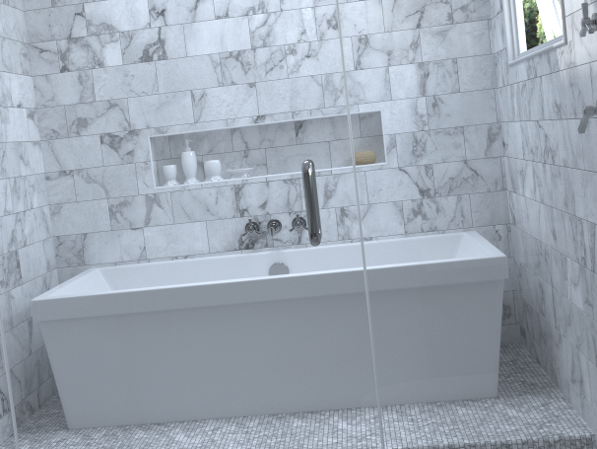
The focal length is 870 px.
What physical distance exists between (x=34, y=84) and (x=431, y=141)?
2885 millimetres

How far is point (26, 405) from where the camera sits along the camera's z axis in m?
5.26

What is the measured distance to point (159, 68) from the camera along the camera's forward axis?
6.21 metres

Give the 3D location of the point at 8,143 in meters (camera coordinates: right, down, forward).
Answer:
(-1.96, -0.55, 5.80)

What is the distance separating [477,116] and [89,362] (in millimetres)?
3135

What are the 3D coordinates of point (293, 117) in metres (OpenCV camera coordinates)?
(-0.04, -0.74, 6.08)

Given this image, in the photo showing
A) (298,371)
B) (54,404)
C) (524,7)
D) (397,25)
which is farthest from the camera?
(524,7)

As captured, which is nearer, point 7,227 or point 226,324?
point 226,324

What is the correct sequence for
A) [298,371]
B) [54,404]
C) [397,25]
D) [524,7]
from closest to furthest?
[298,371], [54,404], [397,25], [524,7]

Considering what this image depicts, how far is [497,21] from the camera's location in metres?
6.26

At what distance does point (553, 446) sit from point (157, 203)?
2920 millimetres

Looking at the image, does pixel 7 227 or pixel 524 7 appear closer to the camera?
pixel 7 227

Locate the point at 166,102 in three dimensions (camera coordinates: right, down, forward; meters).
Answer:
(-0.93, -0.87, 6.13)

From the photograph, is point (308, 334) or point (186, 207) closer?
point (308, 334)

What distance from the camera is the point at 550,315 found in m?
5.30

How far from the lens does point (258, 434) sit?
183 inches

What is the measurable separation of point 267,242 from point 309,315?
969mm

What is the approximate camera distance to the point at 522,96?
5767 millimetres

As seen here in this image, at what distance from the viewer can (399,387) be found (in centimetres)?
496

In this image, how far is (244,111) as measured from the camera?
609 cm

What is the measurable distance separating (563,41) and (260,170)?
2130 millimetres

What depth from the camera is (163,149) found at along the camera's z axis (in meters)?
6.14

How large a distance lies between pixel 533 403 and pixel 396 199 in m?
1.64
